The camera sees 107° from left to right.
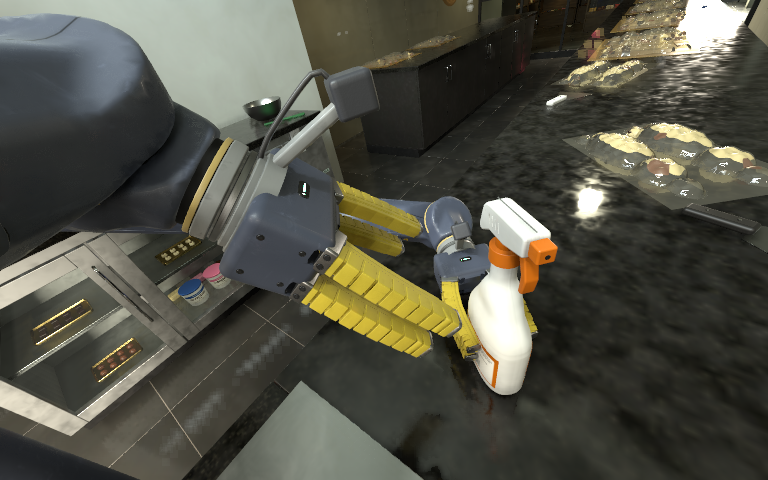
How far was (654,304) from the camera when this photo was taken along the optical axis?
17.77 inches

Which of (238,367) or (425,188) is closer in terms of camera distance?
(238,367)

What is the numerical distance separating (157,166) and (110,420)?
2.044 m

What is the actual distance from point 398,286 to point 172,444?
1730 millimetres

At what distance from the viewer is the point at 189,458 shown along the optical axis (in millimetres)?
1242

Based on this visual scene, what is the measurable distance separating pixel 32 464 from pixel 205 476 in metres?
0.302

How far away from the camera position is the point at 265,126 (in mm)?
1823

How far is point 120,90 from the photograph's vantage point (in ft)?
0.393

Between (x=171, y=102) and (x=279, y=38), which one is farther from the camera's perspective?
(x=279, y=38)

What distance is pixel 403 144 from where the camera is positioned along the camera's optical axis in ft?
10.790

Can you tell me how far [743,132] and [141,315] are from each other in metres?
2.360

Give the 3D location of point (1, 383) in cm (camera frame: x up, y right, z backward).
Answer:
(-54.4, -144.9, -108.5)

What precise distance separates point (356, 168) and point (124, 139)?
3328mm

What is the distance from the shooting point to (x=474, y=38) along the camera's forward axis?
350.4 cm

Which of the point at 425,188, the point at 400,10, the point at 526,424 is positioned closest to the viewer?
the point at 526,424

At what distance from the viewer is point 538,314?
47.2cm

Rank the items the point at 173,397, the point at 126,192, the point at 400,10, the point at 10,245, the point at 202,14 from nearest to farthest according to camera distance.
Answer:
the point at 10,245, the point at 126,192, the point at 173,397, the point at 202,14, the point at 400,10

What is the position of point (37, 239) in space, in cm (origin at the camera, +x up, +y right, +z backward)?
(0.0, -12.9, -10.6)

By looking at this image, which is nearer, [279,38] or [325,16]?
[279,38]

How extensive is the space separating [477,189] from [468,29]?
198.15 inches

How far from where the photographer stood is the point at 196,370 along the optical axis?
1583 millimetres

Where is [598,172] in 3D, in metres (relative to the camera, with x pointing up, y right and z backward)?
(0.181, 0.574, -0.767)

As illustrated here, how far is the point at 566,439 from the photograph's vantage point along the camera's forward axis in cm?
34.0
